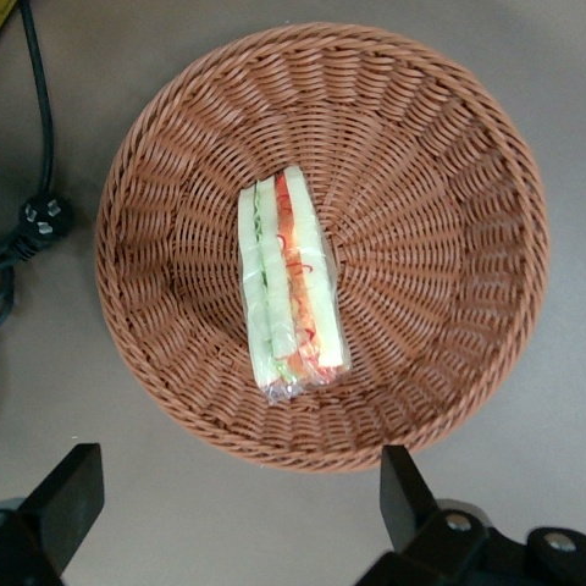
Input: Along the line the hand is pointing, how far ahead of the fingertips does the whole basket near x=421, y=173 lie, in centimetres?
Output: 18.9cm or so.
Input: which way to nudge the arm for the whole basket near x=421, y=173, left or right
Output: Pretty sure it's right.
